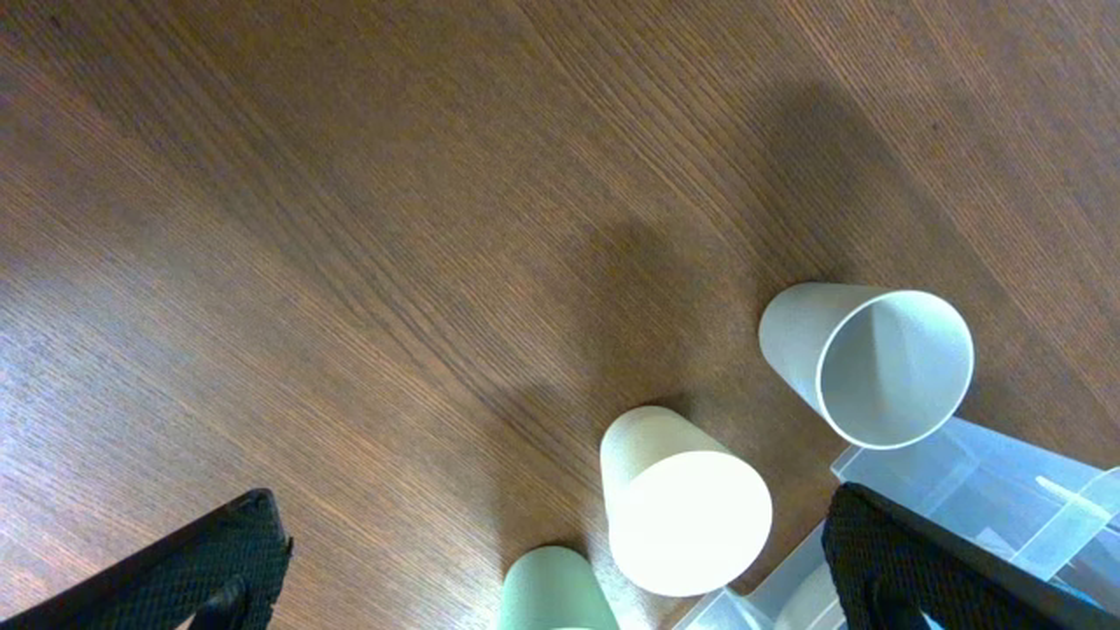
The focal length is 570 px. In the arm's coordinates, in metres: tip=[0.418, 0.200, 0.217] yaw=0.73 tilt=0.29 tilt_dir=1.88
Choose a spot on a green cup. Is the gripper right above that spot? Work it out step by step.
Green cup: at (553, 601)
Going straight down, the gripper lands at: (511, 297)
Error right in the image ≈ 0.020 m
Error up in the image ≈ -0.149 m
Image right, in the arm's axes = (cos(yaw), sin(yaw)) = (cos(0.73), sin(0.73)) = (0.745, 0.667)
Image up, in the arm's axes = (-sin(yaw), cos(yaw)) = (-0.667, 0.745)
Move = error right × image right + error up × image up = 0.020 × (0.745, 0.667) + (-0.149) × (-0.667, 0.745) = (0.114, -0.098) m
New position = tip + move = (0.418, 0.200) + (0.114, -0.098) = (0.532, 0.102) m
Length of the move = √(0.114² + (-0.098)²) = 0.150 m
Lined up (within 0.02 m)? 0.150 ≥ 0.02, so no
